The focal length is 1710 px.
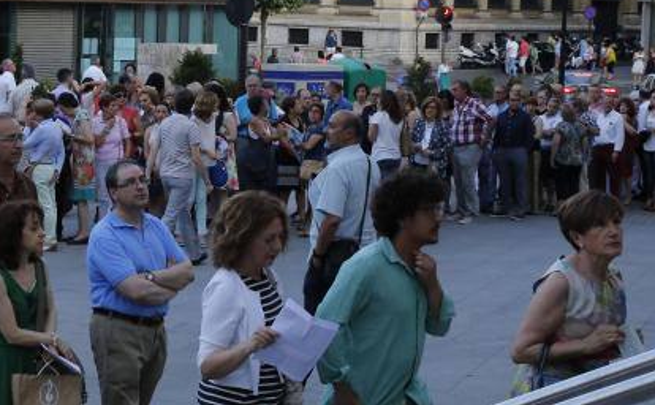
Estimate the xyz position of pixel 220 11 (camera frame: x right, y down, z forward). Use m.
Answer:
(-3.17, -5.66, 50.89)

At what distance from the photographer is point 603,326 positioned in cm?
643

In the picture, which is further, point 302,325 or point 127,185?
point 127,185

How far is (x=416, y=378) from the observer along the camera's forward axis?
6733mm

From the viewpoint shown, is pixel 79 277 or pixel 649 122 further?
pixel 649 122

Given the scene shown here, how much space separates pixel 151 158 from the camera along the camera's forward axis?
1745 cm

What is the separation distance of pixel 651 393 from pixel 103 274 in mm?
4179

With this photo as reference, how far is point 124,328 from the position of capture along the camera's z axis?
766 cm

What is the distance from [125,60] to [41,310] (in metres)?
40.5

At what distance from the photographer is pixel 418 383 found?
675cm

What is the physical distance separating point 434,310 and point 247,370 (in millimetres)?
815

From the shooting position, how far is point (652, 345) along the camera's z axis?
13100mm

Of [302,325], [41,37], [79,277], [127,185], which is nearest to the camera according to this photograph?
[302,325]

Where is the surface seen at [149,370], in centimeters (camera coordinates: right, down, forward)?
(-83, 78, 792)

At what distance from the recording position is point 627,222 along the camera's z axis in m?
22.8

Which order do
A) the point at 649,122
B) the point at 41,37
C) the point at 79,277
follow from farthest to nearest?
1. the point at 41,37
2. the point at 649,122
3. the point at 79,277

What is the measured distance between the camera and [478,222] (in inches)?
873

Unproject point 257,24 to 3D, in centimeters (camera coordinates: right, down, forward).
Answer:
(-306, -772, 7446)

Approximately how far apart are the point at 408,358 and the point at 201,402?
813 mm

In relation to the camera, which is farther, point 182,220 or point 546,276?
point 182,220

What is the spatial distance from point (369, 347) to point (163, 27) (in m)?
42.8

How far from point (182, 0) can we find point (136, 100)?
2794cm

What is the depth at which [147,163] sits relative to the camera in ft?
57.5
